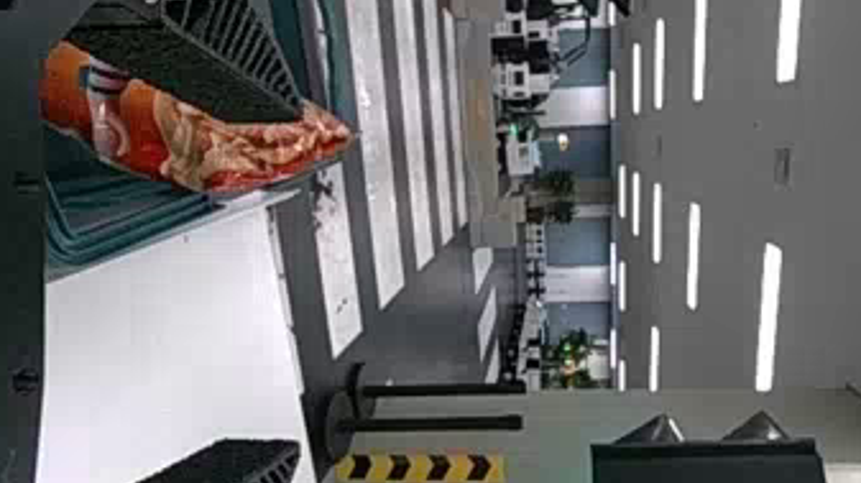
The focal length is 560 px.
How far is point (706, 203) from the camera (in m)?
5.973
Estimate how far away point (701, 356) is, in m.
6.216
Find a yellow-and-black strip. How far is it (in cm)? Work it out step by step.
Location: (407, 468)
Endpoints: (338, 470), (504, 470)
Apparent size = 504 - 338 = 166 px
Real size ≈ 78.2 cm
Depth = focal length · real size / apparent size = 560 · 78.2 / 166 = 263.8 cm
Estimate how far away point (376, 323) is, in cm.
327.5
